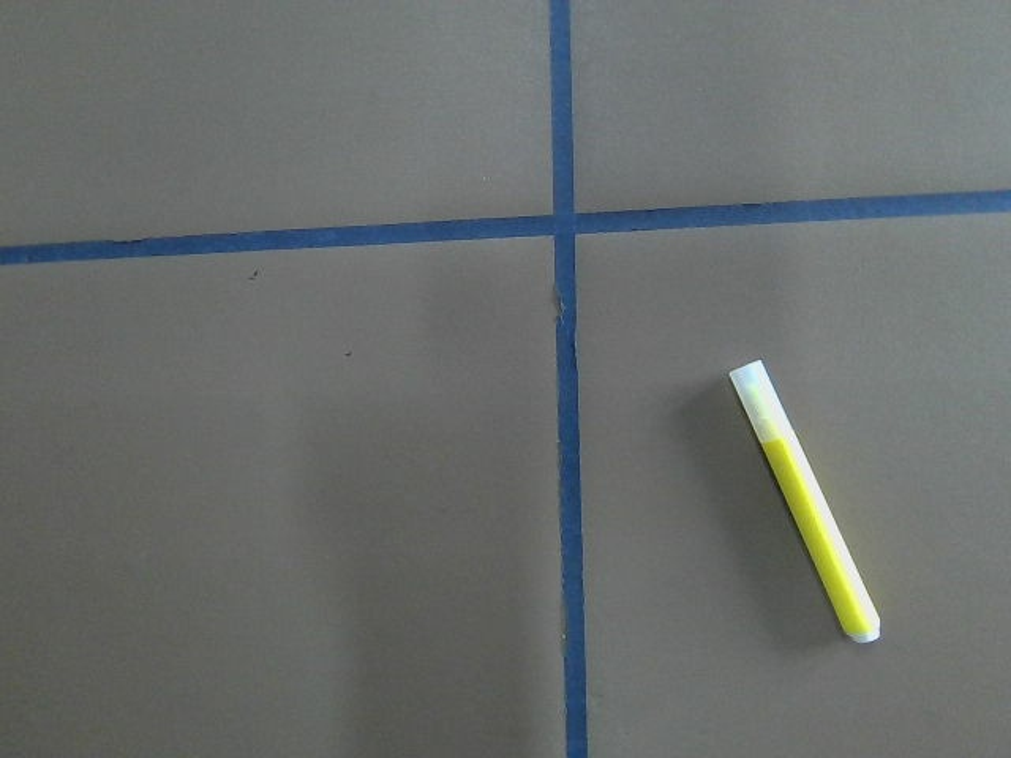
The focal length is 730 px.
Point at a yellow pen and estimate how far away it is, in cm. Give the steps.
Position in the image: (830, 553)
Edge pixels: (745, 364), (869, 641)
Span in the image = √((869 − 745)² + (641 − 364)²) = 303 px
Actual span ≈ 13.4 cm
Depth = focal length × actual span / span in the image = 730 × 13.4 / 303 = 32.3 cm
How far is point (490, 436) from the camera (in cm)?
35.6
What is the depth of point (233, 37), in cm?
38.1
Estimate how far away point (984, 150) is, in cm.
33.6
